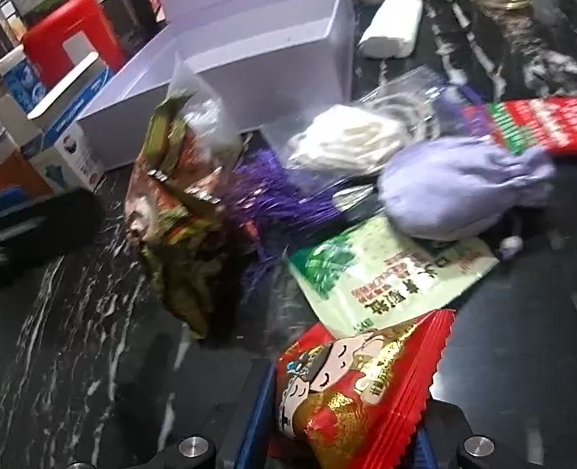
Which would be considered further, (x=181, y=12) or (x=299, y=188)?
(x=181, y=12)

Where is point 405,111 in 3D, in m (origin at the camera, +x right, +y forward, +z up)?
(0.069, 0.225, 0.075)

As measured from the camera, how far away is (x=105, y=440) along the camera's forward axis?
16.1cm

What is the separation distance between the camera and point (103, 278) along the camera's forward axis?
0.782ft

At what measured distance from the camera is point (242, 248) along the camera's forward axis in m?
0.205

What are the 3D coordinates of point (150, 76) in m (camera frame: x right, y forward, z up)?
(-0.157, 0.402, 0.175)

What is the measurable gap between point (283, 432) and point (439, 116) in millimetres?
192

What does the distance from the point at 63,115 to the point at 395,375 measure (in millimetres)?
329

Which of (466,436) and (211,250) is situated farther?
(211,250)

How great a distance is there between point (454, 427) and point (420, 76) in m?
0.233

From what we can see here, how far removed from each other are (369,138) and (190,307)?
0.129 metres

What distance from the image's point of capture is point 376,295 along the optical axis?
0.157m

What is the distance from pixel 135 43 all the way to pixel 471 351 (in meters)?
0.515

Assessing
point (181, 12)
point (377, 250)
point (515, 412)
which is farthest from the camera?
point (181, 12)

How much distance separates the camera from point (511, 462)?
2.32 inches

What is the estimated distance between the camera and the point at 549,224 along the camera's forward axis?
0.157 m

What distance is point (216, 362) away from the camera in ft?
0.559

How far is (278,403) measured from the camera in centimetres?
10.3

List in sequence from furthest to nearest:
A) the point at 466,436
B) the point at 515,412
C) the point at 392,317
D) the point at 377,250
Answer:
1. the point at 377,250
2. the point at 392,317
3. the point at 515,412
4. the point at 466,436

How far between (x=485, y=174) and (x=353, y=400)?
0.359ft

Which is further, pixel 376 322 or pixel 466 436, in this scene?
pixel 376 322

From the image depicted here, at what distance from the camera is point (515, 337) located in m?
0.131

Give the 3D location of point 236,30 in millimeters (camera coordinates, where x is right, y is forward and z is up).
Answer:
(-67, 435, 245)
